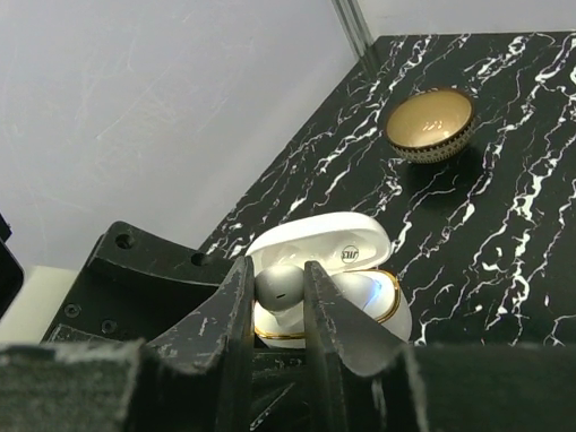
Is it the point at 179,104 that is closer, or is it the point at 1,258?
the point at 1,258

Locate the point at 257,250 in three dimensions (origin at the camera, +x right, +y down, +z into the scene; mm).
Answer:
(-11, 12, 157)

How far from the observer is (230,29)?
0.676 m

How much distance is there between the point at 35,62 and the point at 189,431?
1.920ft

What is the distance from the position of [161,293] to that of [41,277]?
1.99 inches

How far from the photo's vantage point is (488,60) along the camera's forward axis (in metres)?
0.659

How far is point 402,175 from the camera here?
59.1cm

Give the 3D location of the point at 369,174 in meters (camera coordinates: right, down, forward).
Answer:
(0.114, -0.058, 0.619)

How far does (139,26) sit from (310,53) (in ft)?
1.042

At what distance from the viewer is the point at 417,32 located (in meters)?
0.787

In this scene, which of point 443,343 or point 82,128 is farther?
point 82,128

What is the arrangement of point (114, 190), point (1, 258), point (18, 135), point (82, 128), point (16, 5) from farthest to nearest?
point (114, 190) > point (82, 128) > point (18, 135) > point (16, 5) > point (1, 258)

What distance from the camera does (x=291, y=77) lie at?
30.59 inches

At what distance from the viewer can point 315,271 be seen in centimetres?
13.2

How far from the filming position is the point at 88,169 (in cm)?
59.3

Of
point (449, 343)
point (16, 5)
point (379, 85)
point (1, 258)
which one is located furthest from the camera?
point (379, 85)

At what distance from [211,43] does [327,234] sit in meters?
0.591

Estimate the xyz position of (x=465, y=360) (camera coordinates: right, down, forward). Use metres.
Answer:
(0.013, 0.011, 0.033)

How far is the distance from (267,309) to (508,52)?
662 millimetres

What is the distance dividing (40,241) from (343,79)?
55.9 centimetres

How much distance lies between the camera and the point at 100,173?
0.604 meters

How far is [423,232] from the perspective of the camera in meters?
0.518

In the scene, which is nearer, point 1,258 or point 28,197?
point 1,258
